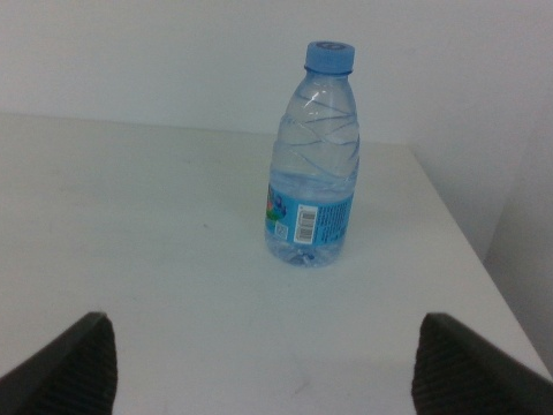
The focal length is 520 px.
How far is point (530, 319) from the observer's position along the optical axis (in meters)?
0.636

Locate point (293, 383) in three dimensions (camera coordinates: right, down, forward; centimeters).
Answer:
(1.0, 10.6, 31.8)

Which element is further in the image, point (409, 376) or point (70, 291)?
point (70, 291)

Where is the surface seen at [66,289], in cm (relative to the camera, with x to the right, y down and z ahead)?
(-14.8, 5.8, 36.0)

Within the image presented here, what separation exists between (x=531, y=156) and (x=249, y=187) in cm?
36.4

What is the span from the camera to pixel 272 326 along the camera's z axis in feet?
1.172

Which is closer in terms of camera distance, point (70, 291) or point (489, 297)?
point (70, 291)

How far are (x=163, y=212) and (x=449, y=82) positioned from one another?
377 millimetres

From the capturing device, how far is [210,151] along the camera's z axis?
582 millimetres

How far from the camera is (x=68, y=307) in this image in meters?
0.346

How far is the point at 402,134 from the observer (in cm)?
65.8

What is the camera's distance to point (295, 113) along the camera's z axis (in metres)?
0.371

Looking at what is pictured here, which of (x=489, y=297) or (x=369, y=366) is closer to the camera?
(x=369, y=366)

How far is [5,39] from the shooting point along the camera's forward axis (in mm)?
574

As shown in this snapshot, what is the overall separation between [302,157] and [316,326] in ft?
0.391

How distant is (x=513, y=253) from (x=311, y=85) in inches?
17.53

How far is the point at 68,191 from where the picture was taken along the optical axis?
1.536 feet
